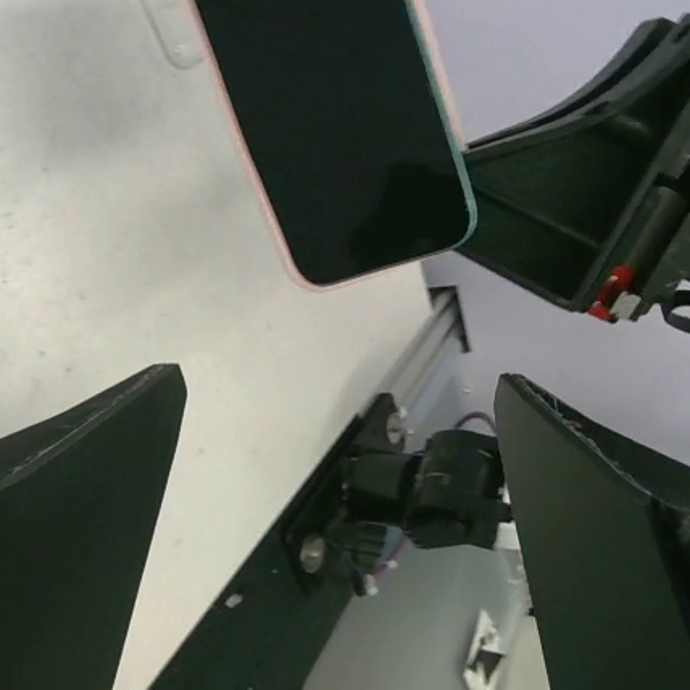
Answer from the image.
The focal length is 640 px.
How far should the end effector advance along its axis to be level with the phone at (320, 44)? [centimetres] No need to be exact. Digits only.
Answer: 12
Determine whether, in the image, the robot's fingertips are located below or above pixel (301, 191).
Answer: below
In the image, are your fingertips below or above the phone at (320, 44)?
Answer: below
